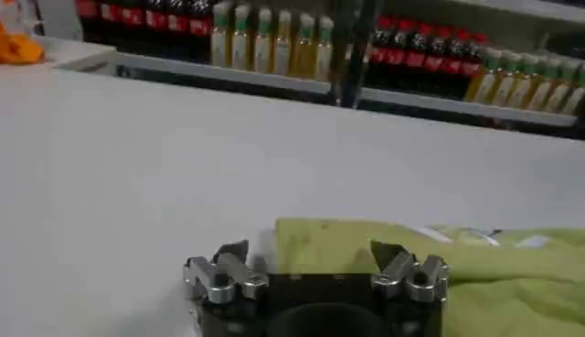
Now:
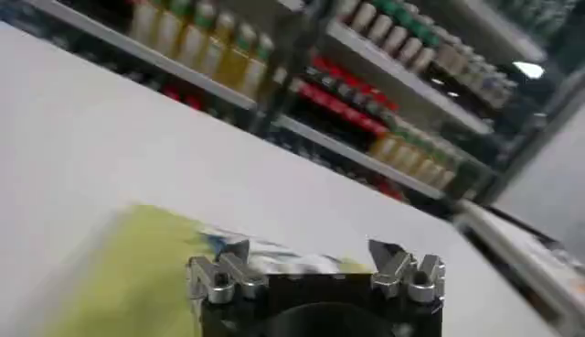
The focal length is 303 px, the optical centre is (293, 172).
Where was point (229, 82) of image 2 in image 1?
[301, 74]
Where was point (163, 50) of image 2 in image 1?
[238, 66]
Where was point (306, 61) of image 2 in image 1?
[372, 27]
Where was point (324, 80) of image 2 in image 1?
[397, 38]
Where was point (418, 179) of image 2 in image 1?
[537, 110]
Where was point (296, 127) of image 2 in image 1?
[377, 95]
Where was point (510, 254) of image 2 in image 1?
out of view
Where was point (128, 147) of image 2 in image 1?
[246, 142]
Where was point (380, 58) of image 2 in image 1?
out of view
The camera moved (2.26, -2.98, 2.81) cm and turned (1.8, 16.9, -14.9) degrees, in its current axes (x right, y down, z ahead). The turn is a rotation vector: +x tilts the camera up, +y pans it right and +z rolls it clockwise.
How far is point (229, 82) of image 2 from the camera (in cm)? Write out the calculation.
Same point in image 1: (301, 74)
Lens distortion: small
With the camera's turn undone = (301, 74) rotated by (-1.8, -16.9, 14.9) degrees = (236, 76)
Shift in x = 236 - 229 = 7 px, too small to triangulate
Depth ≈ 104.4 cm
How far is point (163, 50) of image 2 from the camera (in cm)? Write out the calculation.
Same point in image 1: (238, 66)
Lens distortion: small
With the camera's turn undone = (238, 66) rotated by (-1.8, -16.9, 14.9) degrees = (172, 44)
Shift in x = 172 - 163 = 9 px, too small to triangulate
Depth ≈ 95.6 cm
